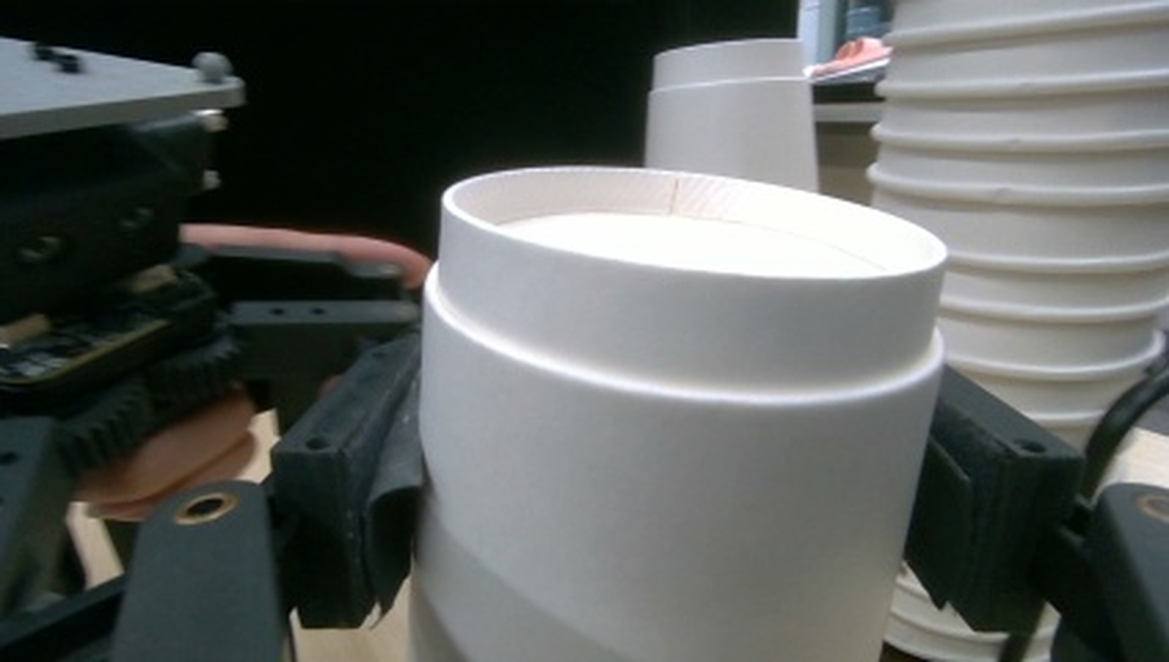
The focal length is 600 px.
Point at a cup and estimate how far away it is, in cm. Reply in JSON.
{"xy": [676, 415], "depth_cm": 5.4}
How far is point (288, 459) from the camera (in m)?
0.064
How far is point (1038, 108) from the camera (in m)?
0.146
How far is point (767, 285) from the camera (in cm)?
5.2
